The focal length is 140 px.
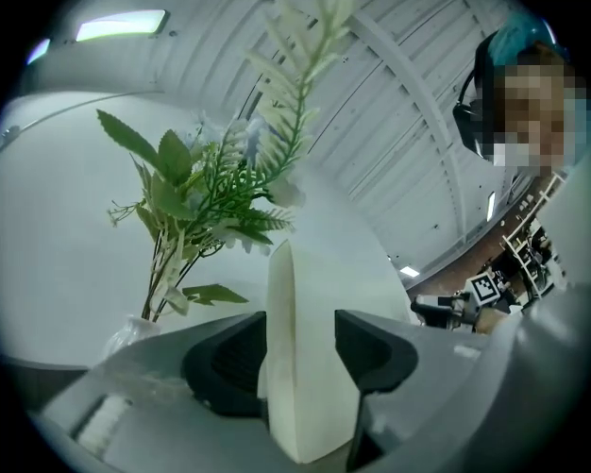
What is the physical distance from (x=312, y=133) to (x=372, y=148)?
0.681 meters

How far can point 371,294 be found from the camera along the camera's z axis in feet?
1.326

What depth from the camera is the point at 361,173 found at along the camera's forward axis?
4.955ft

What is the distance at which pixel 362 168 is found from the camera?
1.469m

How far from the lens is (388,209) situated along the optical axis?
1924mm

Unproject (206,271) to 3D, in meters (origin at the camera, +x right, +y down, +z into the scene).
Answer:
(-0.135, 0.052, 0.192)

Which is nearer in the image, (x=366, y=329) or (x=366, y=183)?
(x=366, y=329)

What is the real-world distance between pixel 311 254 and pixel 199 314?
0.274 m

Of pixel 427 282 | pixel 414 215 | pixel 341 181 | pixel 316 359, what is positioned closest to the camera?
pixel 316 359

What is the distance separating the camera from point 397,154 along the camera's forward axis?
1.332 meters

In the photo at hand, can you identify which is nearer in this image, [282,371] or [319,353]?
[282,371]

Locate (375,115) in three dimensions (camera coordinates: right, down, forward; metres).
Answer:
(0.781, -1.210, 1.054)

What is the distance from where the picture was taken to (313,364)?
18.1 cm

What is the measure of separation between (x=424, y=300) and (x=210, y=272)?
41.4 centimetres

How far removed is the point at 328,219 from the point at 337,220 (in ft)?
0.253

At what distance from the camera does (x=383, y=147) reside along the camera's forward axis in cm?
129.0

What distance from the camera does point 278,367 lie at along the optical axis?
0.155 metres

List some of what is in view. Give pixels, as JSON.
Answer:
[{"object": "small vase", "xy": [135, 335]}, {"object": "green plant", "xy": [211, 182]}]
